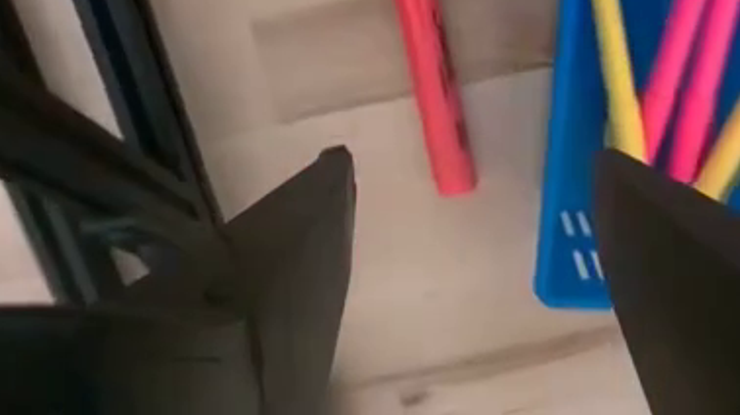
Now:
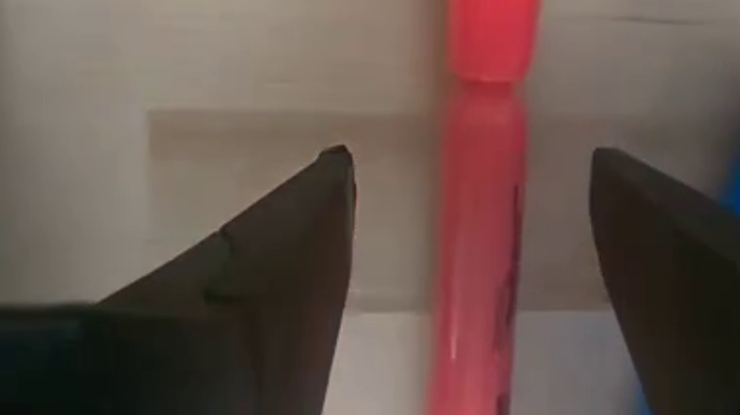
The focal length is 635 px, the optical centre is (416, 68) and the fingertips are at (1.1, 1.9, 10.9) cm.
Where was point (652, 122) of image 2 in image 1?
out of view
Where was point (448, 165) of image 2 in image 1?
[401, 10]
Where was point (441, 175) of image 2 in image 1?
[400, 17]
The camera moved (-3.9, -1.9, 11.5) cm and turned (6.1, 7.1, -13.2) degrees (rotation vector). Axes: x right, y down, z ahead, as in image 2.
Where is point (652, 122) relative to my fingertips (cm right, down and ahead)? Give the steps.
Same point in image 1: out of view, so can't triangulate
Depth ≈ 13.5 cm
Right of the camera = (x - centre x) × depth / focal length = (652 - 416) × 13.5 / 635 = 5.0 cm
Down from the camera = (y - centre y) × depth / focal length = (122 - 68) × 13.5 / 635 = 1.1 cm
Offset = (right, down, depth) - fingertips = (5.0, 1.1, 13.5) - (1.1, 1.9, 10.9) = (3.9, -0.8, 2.6) cm
Is that point where the fingertips would close? no
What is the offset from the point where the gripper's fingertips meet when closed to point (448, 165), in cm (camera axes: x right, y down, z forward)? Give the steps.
Same point in image 1: (401, 10)
Lens distortion: small
Without the rotation = (401, 10) rotated by (-6.1, -7.1, 13.2) degrees = (328, 66)
Disparity in x = 328 - 448 = -120 px
Pixels from centre = 328 - 416 = -88 px
Depth = (focal length × move right - pixels from centre × move ahead) / disparity = (635 × (-3.9) - (-88) × 11.5) / (-120) = (-2476.5 - (-1012)) / (-120) = -1464.5 / (-120) = 12.2 cm
Right of the camera = (x - centre x) × depth / focal length = (448 - 416) × 12.2 / 635 = 0.6 cm
Down from the camera = (y - centre y) × depth / focal length = (165 - 68) × 12.2 / 635 = 1.9 cm
Offset = (right, down, depth) - fingertips = (0.6, 1.9, 12.2) - (1.1, 1.9, 10.9) = (-0.5, 0.0, 1.3) cm
Is that point where the fingertips would close? maybe
